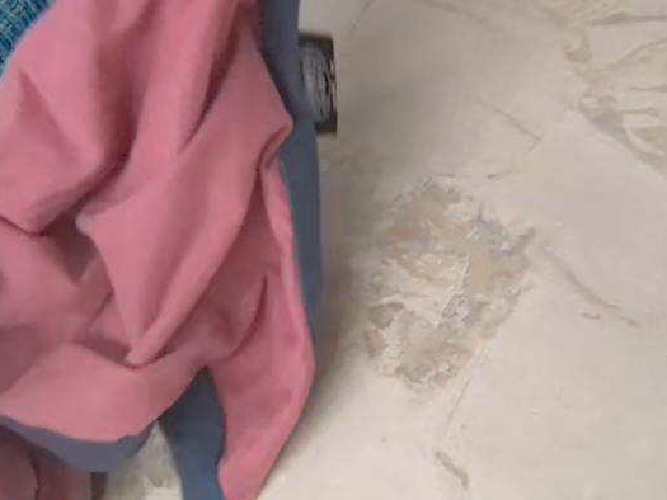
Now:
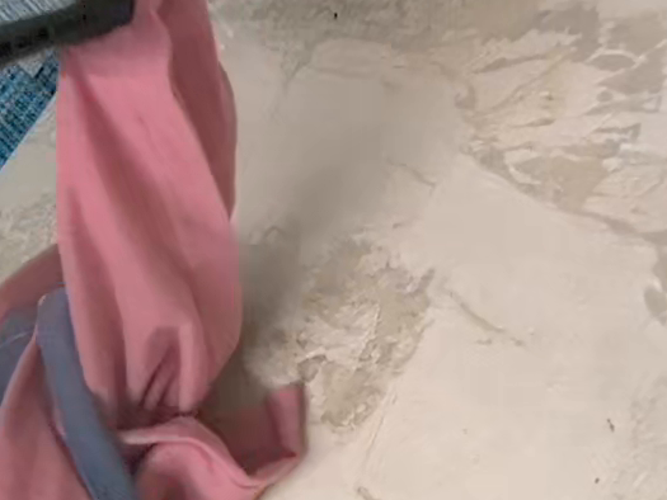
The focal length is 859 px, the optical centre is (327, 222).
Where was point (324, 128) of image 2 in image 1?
[409, 59]
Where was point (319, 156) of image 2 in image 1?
[402, 88]
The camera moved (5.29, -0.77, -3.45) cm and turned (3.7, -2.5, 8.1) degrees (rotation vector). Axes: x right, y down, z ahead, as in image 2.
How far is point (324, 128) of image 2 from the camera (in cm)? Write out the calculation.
Match in image 1: (409, 59)
Lens distortion: small, but non-square pixels can throw off triangulation
Depth ~ 47.4 cm
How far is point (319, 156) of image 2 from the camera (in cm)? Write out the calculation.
Match in image 1: (402, 88)
Lens distortion: small, but non-square pixels can throw off triangulation
Depth ~ 46.2 cm
